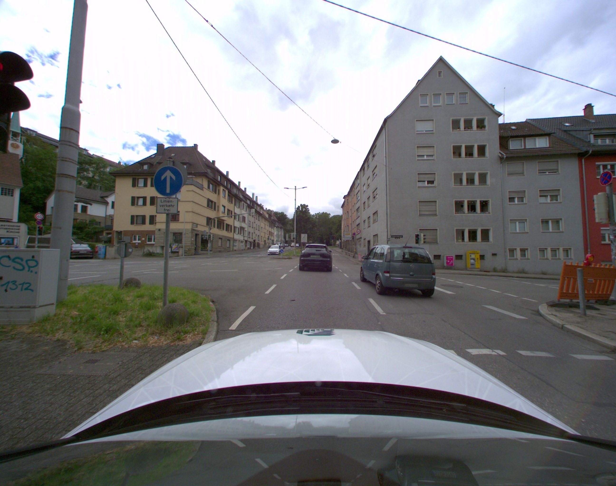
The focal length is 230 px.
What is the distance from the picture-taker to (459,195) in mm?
21878

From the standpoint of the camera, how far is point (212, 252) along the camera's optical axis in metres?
39.3

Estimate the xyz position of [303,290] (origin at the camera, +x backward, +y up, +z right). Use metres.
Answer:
(-7.55, -1.57, -0.28)

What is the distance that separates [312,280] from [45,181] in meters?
69.3

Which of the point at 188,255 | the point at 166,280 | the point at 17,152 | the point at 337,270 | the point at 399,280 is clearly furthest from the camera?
the point at 188,255

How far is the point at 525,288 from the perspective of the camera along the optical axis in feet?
30.9

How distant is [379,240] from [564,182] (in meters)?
17.1

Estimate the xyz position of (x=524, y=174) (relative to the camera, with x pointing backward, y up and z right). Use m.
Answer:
(-21.70, 6.28, 19.96)

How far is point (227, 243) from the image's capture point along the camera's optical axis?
4561cm

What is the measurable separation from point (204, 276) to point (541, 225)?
92.7ft

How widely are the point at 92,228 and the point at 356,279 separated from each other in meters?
54.4

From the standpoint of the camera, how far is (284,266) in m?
17.0

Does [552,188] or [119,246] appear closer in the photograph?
[119,246]

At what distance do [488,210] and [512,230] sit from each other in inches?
107

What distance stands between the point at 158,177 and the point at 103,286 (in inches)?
180

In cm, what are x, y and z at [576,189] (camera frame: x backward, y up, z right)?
(-2098, 473, 2408)

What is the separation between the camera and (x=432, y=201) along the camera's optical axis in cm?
2211

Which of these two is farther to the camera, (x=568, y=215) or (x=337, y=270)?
(x=568, y=215)

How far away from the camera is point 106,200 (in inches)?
1943

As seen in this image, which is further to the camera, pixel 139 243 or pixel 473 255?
pixel 139 243

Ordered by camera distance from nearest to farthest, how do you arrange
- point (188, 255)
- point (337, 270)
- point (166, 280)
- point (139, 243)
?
point (166, 280), point (337, 270), point (188, 255), point (139, 243)

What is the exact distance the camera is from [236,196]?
49.1 meters

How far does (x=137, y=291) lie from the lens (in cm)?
608
